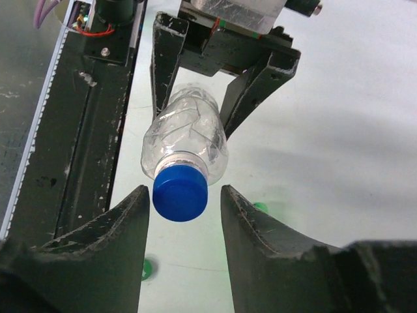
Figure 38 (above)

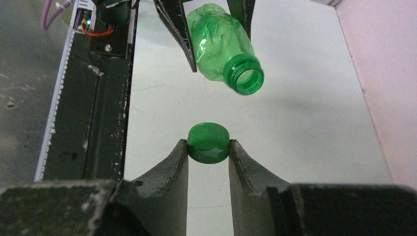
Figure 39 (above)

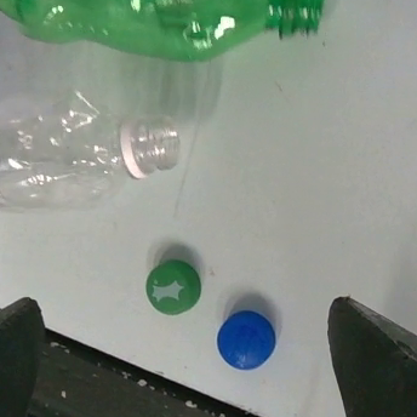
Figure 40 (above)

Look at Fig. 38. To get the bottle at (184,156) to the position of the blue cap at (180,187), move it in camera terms 0.2 cm left, 1.6 cm down and 1.8 cm back.
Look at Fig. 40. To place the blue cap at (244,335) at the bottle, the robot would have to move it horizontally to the left in the image.
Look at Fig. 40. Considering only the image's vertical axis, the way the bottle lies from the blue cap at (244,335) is up.
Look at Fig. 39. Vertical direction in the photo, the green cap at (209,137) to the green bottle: up.
